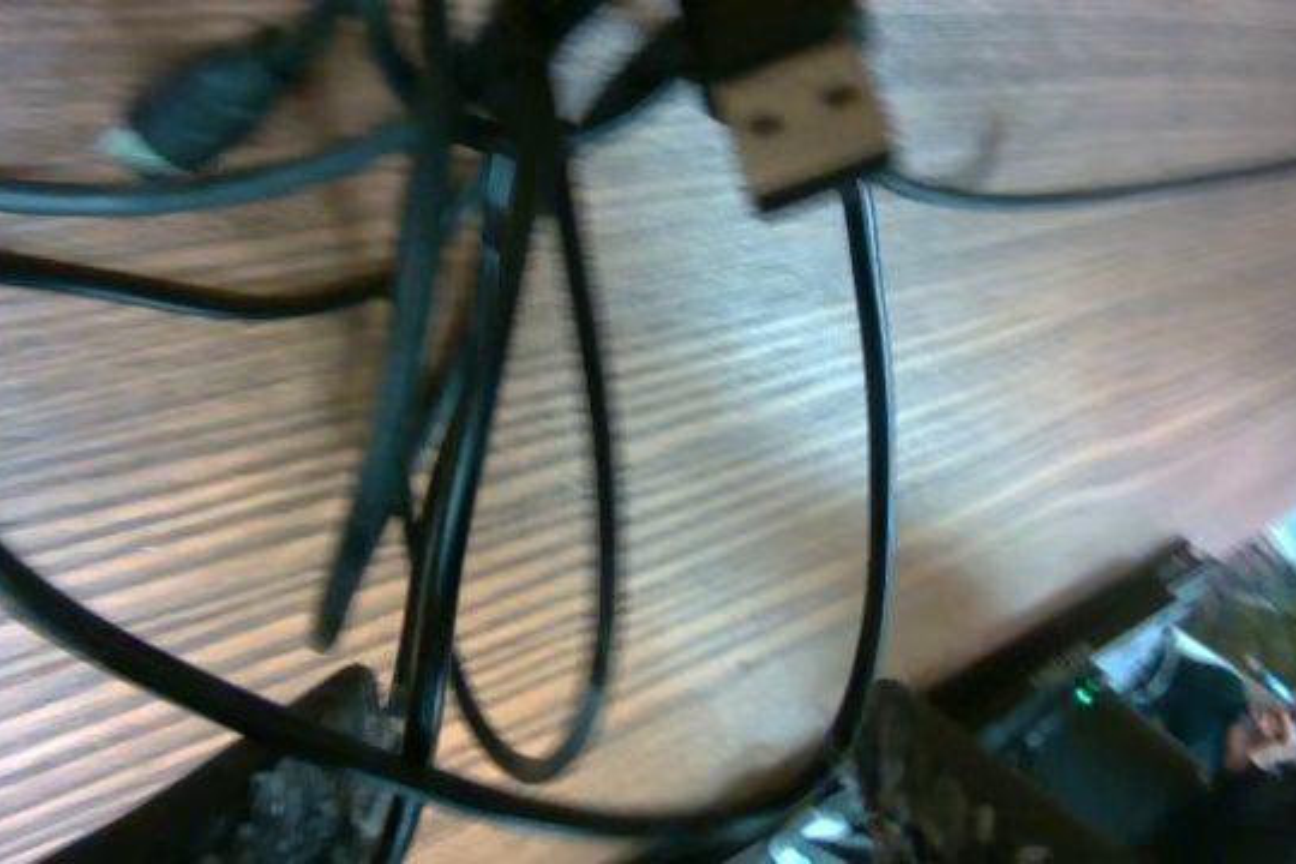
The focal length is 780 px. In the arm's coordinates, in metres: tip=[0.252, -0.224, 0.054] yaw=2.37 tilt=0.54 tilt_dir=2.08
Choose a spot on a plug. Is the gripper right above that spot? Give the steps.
Plug: pixel (783, 70)
Where the gripper would land: (448, 439)
Offset right in the picture ≈ 0.026 m
Offset up in the picture ≈ 0.068 m
Picture right, in the arm's axes = (cos(yaw), sin(yaw)) = (cos(2.37), sin(2.37)) = (-0.717, 0.697)
Picture up, in the arm's axes = (-sin(yaw), cos(yaw)) = (-0.697, -0.717)
Move = offset right × picture right + offset up × picture up = 0.026 × (-0.717, 0.697) + 0.068 × (-0.697, -0.717) = (-0.066, -0.031) m
Goal = tip + move = (0.252, -0.224) + (-0.066, -0.031) = (0.186, -0.255) m
Length of the move = √((-0.066)² + (-0.031)²) = 0.073 m
Lined up (within 0.02 m)? 0.073 ≥ 0.02, so no
